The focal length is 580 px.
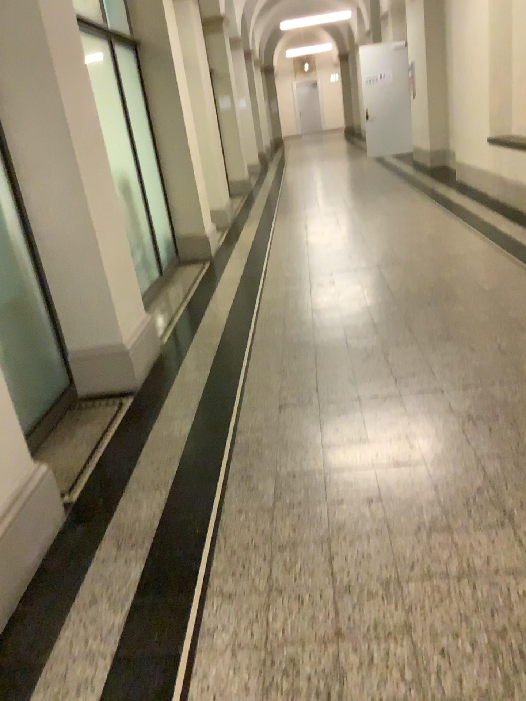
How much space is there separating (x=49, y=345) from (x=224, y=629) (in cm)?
201

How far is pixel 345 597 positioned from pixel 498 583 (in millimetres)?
462

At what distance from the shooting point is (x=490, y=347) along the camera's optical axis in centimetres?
337

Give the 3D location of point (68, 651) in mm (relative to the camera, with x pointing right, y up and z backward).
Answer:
(-575, -920, -1730)

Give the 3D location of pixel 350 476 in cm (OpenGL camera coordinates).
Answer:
(36, -55, -238)

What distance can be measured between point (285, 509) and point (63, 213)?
193 centimetres

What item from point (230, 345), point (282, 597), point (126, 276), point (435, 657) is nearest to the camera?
point (435, 657)

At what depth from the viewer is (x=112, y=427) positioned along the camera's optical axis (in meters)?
3.10

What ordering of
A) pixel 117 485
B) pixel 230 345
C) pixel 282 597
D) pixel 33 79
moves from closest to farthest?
pixel 282 597
pixel 117 485
pixel 33 79
pixel 230 345

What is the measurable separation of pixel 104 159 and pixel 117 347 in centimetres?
112

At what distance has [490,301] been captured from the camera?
410 centimetres

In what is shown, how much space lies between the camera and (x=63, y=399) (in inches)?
130

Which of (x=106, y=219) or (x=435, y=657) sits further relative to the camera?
(x=106, y=219)

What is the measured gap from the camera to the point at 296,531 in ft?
6.91

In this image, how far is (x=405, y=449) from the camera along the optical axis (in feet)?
8.22

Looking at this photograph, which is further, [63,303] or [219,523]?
[63,303]

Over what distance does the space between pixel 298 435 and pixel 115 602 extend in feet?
3.74

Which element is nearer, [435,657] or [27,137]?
[435,657]

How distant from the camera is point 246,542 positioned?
6.86 feet

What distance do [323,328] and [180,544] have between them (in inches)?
88.2

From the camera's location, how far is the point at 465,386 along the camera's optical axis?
9.72 ft

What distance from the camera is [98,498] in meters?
2.49

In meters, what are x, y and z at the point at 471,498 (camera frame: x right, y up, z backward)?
(0.77, -0.57, -2.13)
